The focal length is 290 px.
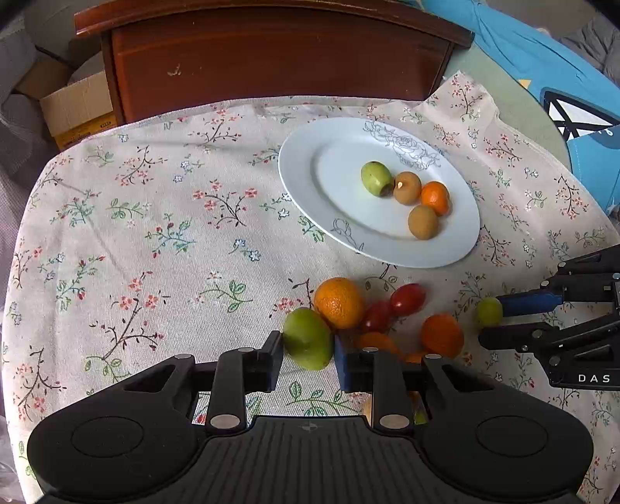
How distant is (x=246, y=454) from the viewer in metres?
0.048

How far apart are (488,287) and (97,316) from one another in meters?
0.308

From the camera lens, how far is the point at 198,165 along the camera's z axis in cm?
24.4

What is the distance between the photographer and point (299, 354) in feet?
0.485

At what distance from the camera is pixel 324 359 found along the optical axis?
15.1 cm

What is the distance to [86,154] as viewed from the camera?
8.92 inches

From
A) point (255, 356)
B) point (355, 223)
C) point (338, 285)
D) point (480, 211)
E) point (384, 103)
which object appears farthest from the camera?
point (384, 103)

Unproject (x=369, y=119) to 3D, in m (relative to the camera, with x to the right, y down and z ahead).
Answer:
(0.079, -0.196, 0.340)

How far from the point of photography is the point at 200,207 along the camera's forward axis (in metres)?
0.221

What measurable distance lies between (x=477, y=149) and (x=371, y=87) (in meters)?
0.180

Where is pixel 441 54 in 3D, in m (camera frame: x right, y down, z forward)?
(0.195, -0.315, 0.308)

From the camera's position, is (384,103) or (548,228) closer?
(548,228)

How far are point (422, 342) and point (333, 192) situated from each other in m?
0.143

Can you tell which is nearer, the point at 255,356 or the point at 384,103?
the point at 255,356

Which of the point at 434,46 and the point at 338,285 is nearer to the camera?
the point at 338,285

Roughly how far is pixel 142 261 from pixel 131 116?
0.603ft

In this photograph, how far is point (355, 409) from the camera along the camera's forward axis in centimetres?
15.6

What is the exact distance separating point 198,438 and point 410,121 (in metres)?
0.423

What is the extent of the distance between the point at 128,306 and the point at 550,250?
434mm

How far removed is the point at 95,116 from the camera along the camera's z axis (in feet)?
0.973

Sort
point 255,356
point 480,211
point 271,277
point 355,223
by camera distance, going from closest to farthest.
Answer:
1. point 255,356
2. point 271,277
3. point 355,223
4. point 480,211

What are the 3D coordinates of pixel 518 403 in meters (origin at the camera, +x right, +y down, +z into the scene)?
(0.055, 0.035, 0.055)

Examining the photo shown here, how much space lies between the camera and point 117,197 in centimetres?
21.4
